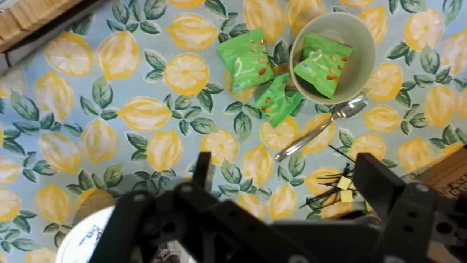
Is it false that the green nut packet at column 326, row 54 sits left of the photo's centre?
yes
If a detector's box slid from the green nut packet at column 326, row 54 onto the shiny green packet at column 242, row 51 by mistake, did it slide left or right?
left
